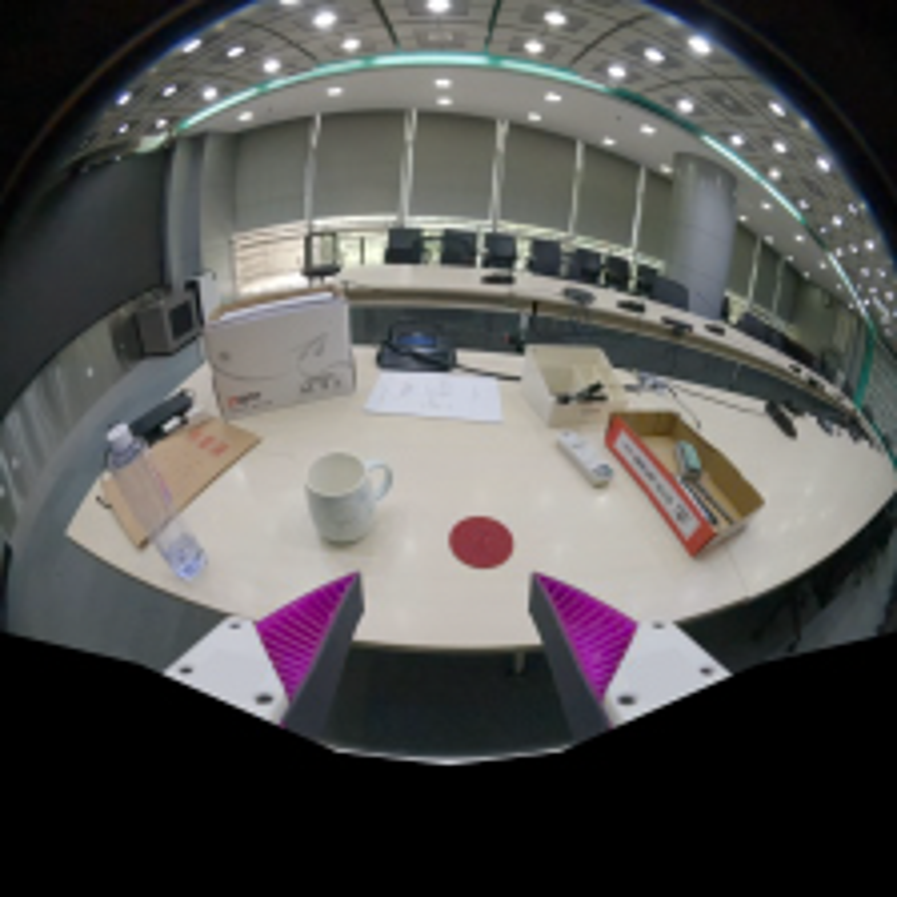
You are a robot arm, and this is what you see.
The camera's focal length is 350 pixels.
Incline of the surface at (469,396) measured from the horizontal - 1 deg
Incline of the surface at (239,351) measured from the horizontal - 90 deg
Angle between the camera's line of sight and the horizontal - 37 deg
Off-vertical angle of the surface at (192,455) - 90 deg
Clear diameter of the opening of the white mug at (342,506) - 3 in
